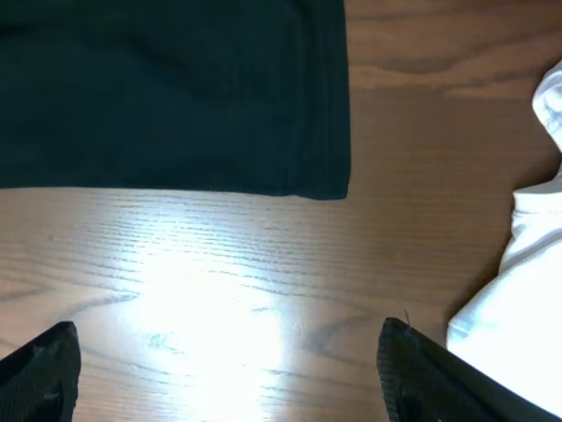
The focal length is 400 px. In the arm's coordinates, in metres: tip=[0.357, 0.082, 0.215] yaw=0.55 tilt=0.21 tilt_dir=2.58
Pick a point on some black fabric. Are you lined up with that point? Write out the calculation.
Black fabric: pixel (120, 86)
Where the gripper would land: (254, 183)
Offset right in the image ≈ -0.103 m
Offset up in the image ≈ 0.073 m
Image right, in the arm's axes = (cos(yaw), sin(yaw)) = (cos(0.55), sin(0.55)) = (0.853, 0.523)
Image up, in the arm's axes = (-sin(yaw), cos(yaw)) = (-0.523, 0.853)
Move = offset right * image right + offset up * image up = -0.103 * (0.853, 0.523) + 0.073 * (-0.523, 0.853) = (-0.126, 0.008) m
Target = tip + move = (0.357, 0.082) + (-0.126, 0.008) = (0.231, 0.090) m
Length of the move = sqrt((-0.126)^2 + 0.008^2) = 0.126 m
Lined up (within 0.02 m)? 0.126 >= 0.02, so no
